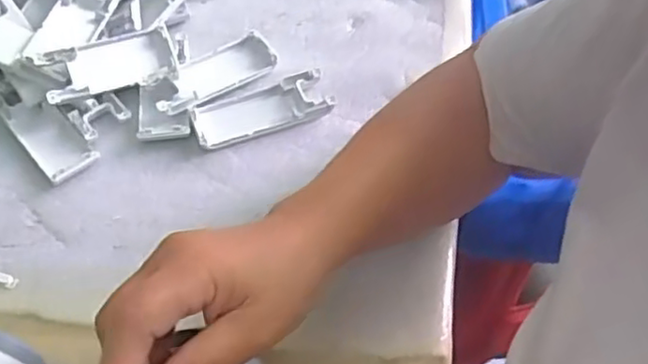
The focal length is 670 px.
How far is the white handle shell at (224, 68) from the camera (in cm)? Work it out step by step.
Edges: (157, 105), (274, 51)
Physical size ≈ 9.9 cm
Size in the image = √((274 - 157)² + (105 - 51)²) = 129 px
Depth = focal length × physical size / size in the image = 670 × 9.9 / 129 = 51.4 cm
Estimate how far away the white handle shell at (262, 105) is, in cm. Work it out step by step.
Edges: (198, 143), (329, 98)
Physical size ≈ 10.4 cm
Size in the image = √((329 - 198)² + (143 - 98)²) = 139 px
Depth = focal length × physical size / size in the image = 670 × 10.4 / 139 = 50.1 cm
